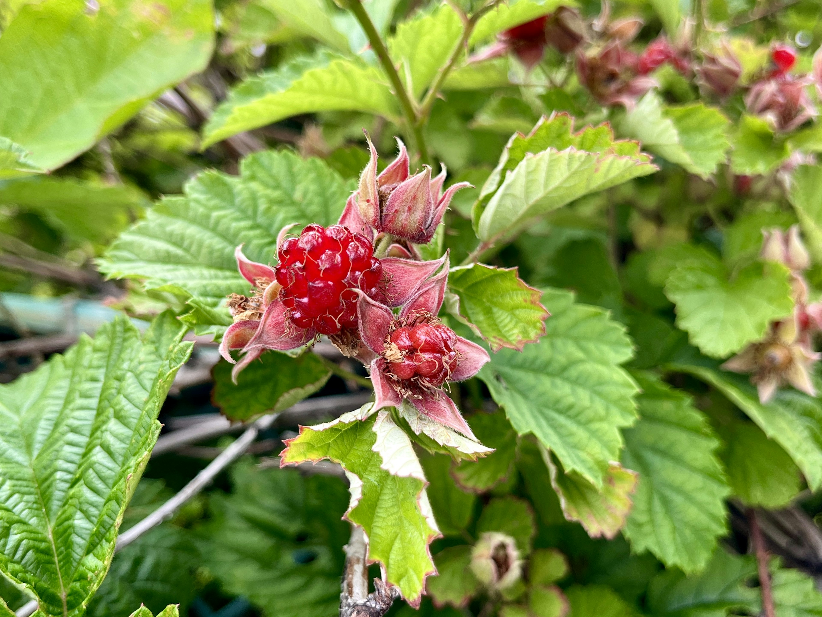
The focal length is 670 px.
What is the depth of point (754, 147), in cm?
12.6
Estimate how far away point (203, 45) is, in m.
0.128
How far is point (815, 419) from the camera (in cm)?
12.4
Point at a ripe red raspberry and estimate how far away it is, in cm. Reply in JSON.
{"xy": [326, 276], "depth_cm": 7.5}
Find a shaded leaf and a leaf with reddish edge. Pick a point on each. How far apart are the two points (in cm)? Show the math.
Shaded leaf: pixel (570, 387), depth ≈ 10.6 cm
Leaf with reddish edge: pixel (377, 500), depth ≈ 8.0 cm
Offset in the image plane ≈ 3.1 cm
Depth offset = 10.6 - 8.0 = 2.6 cm
Straight-line distance = √(offset in the image plane² + depth offset²) = √(3.1² + 2.6²) = 4.0 cm
